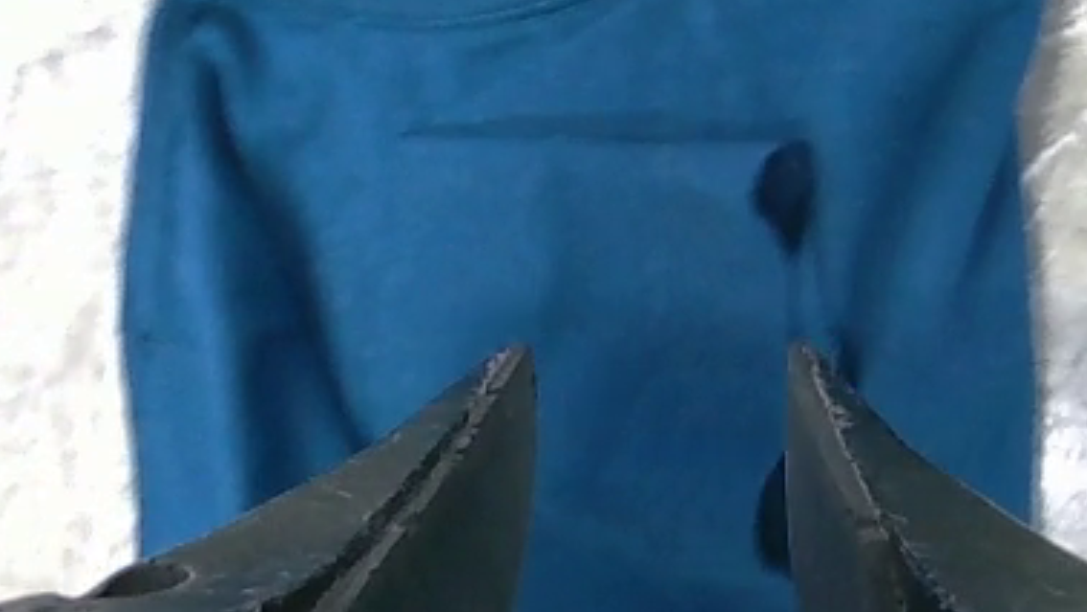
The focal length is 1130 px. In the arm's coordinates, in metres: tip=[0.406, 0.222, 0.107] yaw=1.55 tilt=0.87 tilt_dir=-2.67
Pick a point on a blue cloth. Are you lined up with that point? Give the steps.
Blue cloth: at (657, 122)
Spot straight below the gripper: (876, 284)
Gap right in the image ≈ -0.049 m
Gap up in the image ≈ 0.030 m
Image right, in the arm's axes = (cos(yaw), sin(yaw)) = (cos(1.55), sin(1.55)) = (0.021, 1.000)
Image up, in the arm's axes = (-sin(yaw), cos(yaw)) = (-1.000, 0.021)
Move = gap right · image right + gap up · image up = -0.049 · (0.021, 1.000) + 0.030 · (-1.000, 0.021) = (-0.031, -0.048) m
Target = tip + move = (0.406, 0.222) + (-0.031, -0.048) = (0.375, 0.174) m
Distance to move = √((-0.031)² + (-0.048)²) = 0.057 m
Lined up (within 0.02 m)? 0.057 ≥ 0.02, so no
